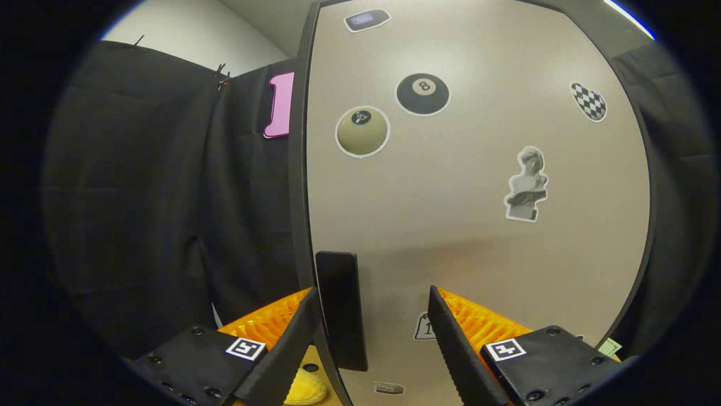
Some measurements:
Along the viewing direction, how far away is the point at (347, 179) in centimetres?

about 17.9 centimeters

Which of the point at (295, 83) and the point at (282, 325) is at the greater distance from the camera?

the point at (295, 83)

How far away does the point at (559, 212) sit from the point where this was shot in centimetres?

about 13.1 centimeters

